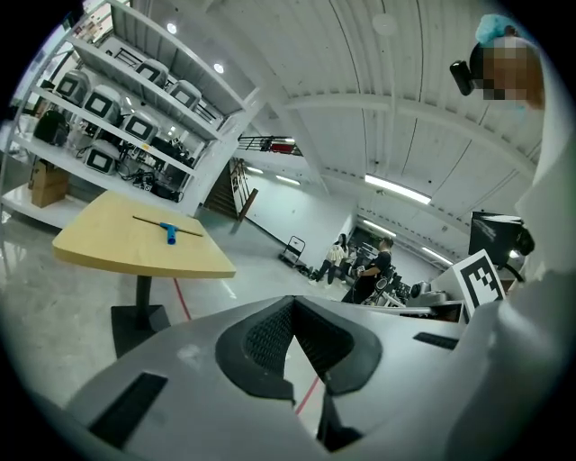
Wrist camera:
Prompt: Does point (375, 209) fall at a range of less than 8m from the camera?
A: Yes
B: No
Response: A

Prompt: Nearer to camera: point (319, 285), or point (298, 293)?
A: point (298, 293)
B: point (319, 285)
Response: A

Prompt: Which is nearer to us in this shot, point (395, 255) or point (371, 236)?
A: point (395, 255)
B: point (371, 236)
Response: A

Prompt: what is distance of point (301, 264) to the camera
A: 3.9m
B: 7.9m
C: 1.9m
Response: A

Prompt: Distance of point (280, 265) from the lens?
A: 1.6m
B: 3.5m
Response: B

